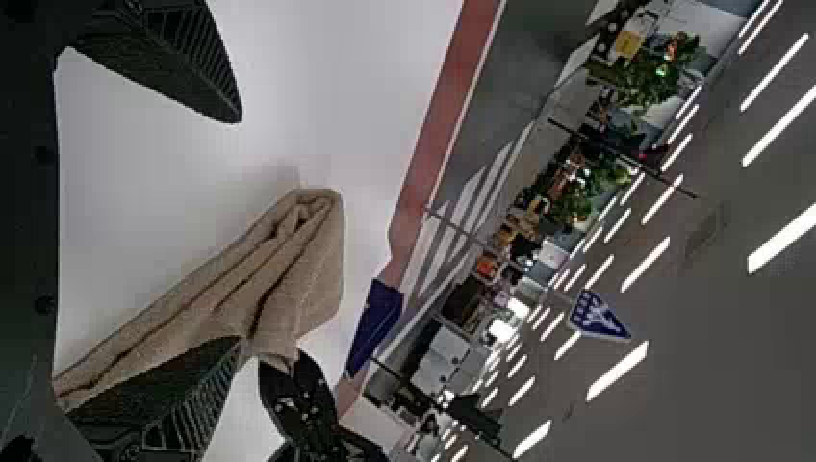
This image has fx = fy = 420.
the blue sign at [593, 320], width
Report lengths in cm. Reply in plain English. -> The blue sign at [593, 320] is roughly 46.7 centimeters across.
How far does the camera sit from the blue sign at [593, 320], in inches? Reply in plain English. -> The blue sign at [593, 320] is at a depth of 129.1 inches.
